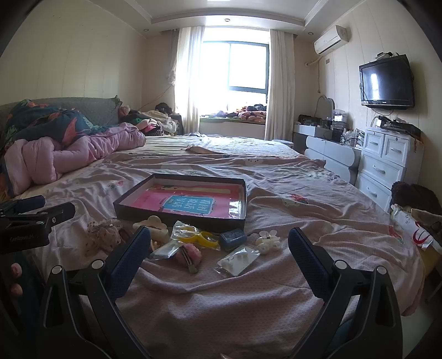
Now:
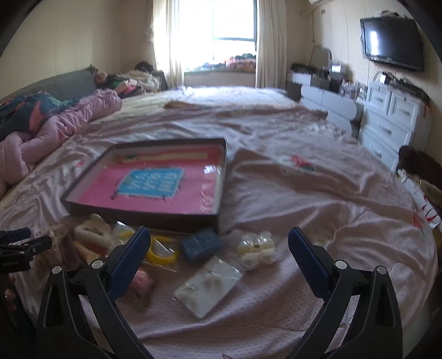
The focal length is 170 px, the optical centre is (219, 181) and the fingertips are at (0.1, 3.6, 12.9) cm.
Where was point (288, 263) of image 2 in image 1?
[288, 250]
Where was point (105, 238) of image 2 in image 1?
[163, 231]
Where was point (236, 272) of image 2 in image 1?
[256, 251]
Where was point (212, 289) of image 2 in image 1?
[242, 259]
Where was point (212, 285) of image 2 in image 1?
[242, 257]
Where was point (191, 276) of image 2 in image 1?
[227, 255]
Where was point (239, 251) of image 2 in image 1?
[257, 242]
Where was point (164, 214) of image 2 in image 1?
[209, 218]
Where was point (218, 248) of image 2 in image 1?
[244, 240]
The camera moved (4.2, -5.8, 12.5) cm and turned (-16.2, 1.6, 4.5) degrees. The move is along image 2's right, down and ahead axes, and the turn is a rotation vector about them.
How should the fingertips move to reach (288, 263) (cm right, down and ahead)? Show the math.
Match in image 1: (288, 250)
Lens distortion: significant, but it mostly cancels in the depth
With the camera's turn undone = (288, 250) rotated by (16.2, -1.6, -4.5) degrees = (281, 193)
Disparity in y = 193 - 263 = -70 px
Pixels from centre = 193 - 181 = 12 px
Depth = (focal length * move down - pixels from centre * move ahead) / disparity = (170 * (-5.8) - 12 * 12.5) / (-70) = (-986 - 150) / (-70) = -1136 / (-70) = 16.2 cm
Right of the camera ~ 7.8 cm
Down from the camera ~ 9.0 cm
Offset = (right, down, depth) - fingertips = (7.8, 9.0, 16.2) - (0.1, 3.6, 12.9) = (7.7, 5.4, 3.3) cm
Is that point where the fingertips would close? no
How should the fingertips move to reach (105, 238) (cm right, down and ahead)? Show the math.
Match in image 1: (163, 231)
Lens distortion: too large to triangulate
Depth ~ 17.5 cm
Right of the camera ~ -14.7 cm
Down from the camera ~ 7.4 cm
Offset = (right, down, depth) - fingertips = (-14.7, 7.4, 17.5) - (0.1, 3.6, 12.9) = (-14.8, 3.8, 4.6) cm
Is that point where the fingertips would close? no
